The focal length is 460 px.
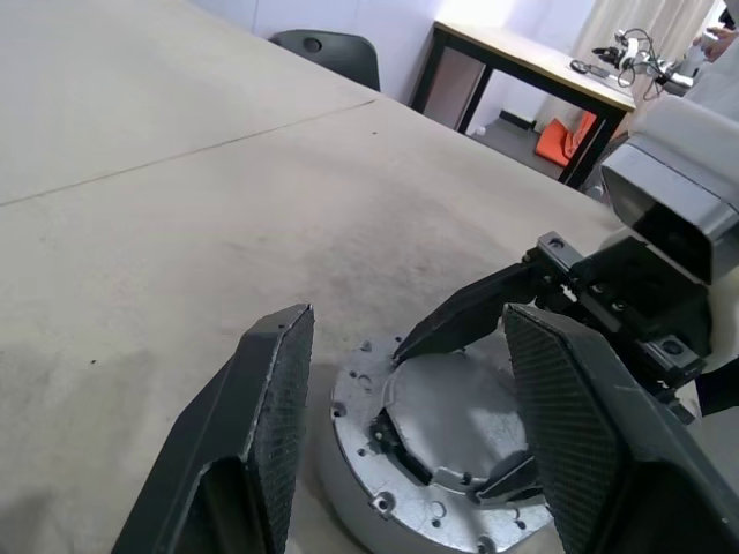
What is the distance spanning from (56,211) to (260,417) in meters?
0.197

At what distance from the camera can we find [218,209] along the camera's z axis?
0.245 metres

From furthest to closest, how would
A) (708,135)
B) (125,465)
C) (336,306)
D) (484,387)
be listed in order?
(336,306)
(484,387)
(125,465)
(708,135)

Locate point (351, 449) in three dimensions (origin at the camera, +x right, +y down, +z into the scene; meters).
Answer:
(-0.005, 0.049, 0.132)

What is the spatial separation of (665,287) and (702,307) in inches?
0.57

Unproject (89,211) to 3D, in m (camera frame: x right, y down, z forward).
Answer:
(-0.132, -0.034, 0.212)

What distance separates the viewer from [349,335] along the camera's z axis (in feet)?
0.648

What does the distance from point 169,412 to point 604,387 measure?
0.133 metres

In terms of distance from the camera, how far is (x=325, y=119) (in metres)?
0.403

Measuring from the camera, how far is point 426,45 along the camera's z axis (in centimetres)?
120.1

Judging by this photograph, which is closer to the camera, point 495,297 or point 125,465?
point 125,465

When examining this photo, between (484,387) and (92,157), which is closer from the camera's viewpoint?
(484,387)

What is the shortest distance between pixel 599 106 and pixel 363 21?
68.8 cm

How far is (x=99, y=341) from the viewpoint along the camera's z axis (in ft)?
0.527

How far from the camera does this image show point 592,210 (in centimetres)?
43.4

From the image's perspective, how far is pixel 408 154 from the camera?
15.67 inches

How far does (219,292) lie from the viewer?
197 mm

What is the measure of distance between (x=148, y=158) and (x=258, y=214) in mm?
76

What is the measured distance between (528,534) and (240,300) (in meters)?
0.138

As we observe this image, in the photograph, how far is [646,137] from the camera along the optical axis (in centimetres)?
11.3

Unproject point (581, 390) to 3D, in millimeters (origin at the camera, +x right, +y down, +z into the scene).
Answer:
(32, 16, 68)

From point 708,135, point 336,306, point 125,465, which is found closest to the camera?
point 708,135
